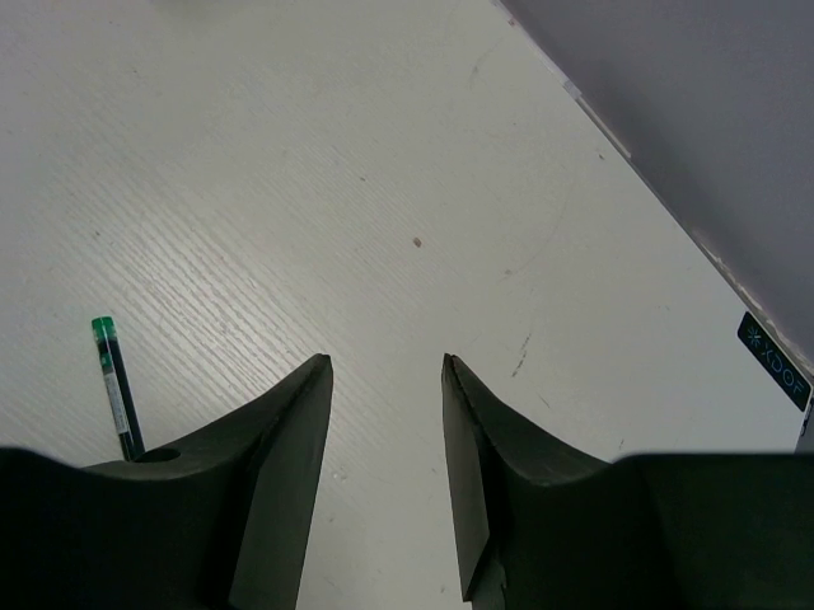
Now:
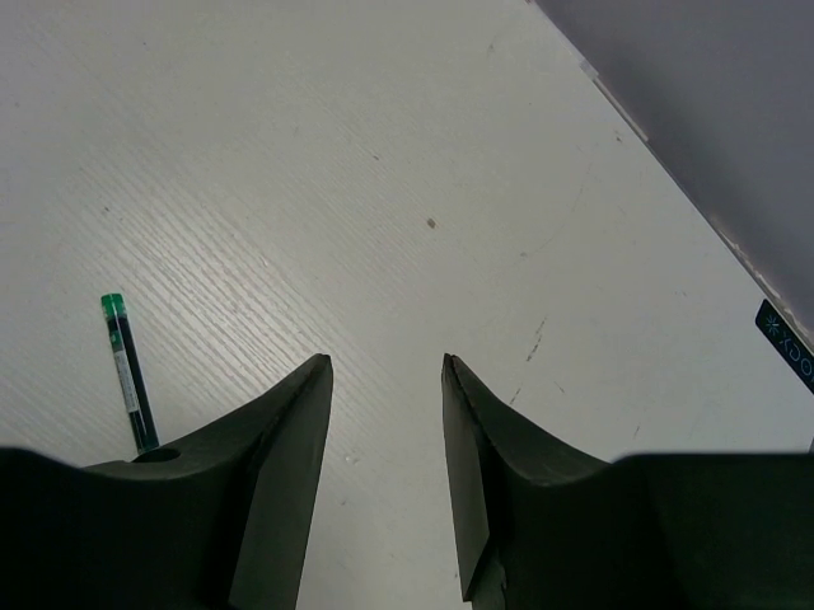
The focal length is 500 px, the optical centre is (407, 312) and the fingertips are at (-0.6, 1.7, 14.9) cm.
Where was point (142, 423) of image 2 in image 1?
[132, 444]
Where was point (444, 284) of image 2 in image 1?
[430, 302]
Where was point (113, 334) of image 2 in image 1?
[104, 357]
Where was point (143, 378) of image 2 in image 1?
[133, 399]
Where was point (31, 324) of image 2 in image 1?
[22, 348]
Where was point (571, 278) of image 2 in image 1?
[556, 295]
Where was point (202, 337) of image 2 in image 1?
[192, 358]
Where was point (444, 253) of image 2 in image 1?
[430, 272]
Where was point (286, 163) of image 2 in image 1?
[275, 186]
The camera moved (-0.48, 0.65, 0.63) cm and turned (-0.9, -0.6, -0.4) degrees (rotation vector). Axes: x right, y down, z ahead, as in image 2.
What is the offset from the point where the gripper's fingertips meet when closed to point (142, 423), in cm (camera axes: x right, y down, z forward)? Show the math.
Match in image 1: (132, 444)
Lens distortion: small
With the camera's turn undone = (132, 444) rotated by (0.9, 0.6, 0.4) degrees = (139, 433)
Disparity in y = 433 - 423 = 10 px
Pixels from centre = 433 - 312 = 121 px
Depth = (focal length * move down - pixels from centre * move ahead) / disparity = (500 * 0.65 - 121 * 0.63) / 10 = (325 - 76.23) / 10 = 248.77 / 10 = 24.9 cm
Right of the camera: about -13.4 cm
Down from the camera: about 5.6 cm
Offset = (right, down, depth) - fingertips = (-13.4, 5.6, 24.9) - (-0.6, 1.7, 14.9) = (-12.8, 3.9, 10.0) cm
Between the fingers? no
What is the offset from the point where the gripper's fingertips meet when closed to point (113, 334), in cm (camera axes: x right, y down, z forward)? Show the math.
Match in image 1: (104, 357)
Lens distortion: small
With the camera's turn undone = (104, 357) rotated by (0.9, 0.6, 0.4) degrees = (111, 347)
Disparity in y = 347 - 334 = 13 px
Pixels from centre = 347 - 312 = 35 px
Depth = (focal length * move down - pixels from centre * move ahead) / disparity = (500 * 0.65 - 35 * 0.63) / 13 = (325 - 22.05) / 13 = 302.95 / 13 = 23.3 cm
Right of the camera = (x - centre x) * depth / focal length = (113 - 407) * 23.3 / 500 = -13.7 cm
Down from the camera = (y - centre y) * depth / focal length = (334 - 312) * 23.3 / 500 = 1.0 cm
Offset = (right, down, depth) - fingertips = (-13.7, 1.0, 23.3) - (-0.6, 1.7, 14.9) = (-13.1, -0.7, 8.4) cm
Between the fingers? no
